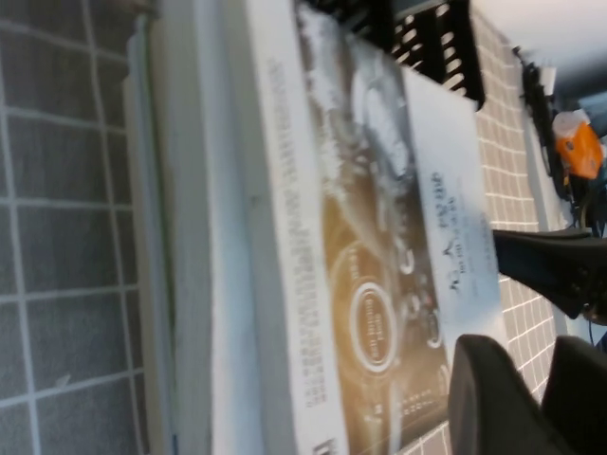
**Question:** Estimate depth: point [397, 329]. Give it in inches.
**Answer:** about 10.6 in

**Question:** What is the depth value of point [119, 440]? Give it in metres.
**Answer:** about 0.251 m

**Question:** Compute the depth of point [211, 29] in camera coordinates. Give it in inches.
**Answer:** about 8.6 in

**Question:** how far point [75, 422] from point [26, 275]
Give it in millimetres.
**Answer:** about 63 mm

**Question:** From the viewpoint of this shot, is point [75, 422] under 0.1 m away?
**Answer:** no

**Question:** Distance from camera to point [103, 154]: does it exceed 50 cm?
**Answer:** no

